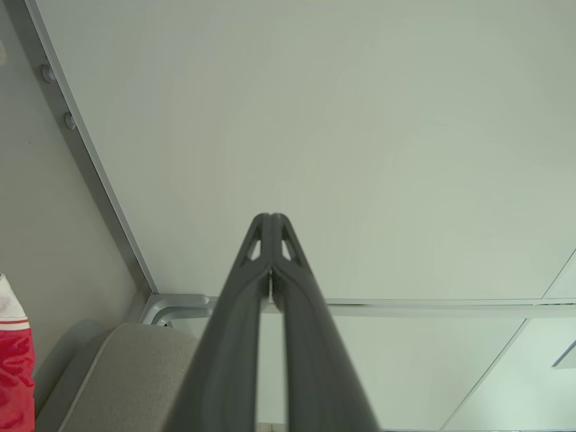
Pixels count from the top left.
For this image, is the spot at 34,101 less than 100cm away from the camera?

Yep.

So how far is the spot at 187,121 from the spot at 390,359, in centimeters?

102.0cm.

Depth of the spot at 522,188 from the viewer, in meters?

0.629m.

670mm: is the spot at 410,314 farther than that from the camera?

Yep.

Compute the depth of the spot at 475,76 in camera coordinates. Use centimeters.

50.0cm.

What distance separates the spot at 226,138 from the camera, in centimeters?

58.7cm.

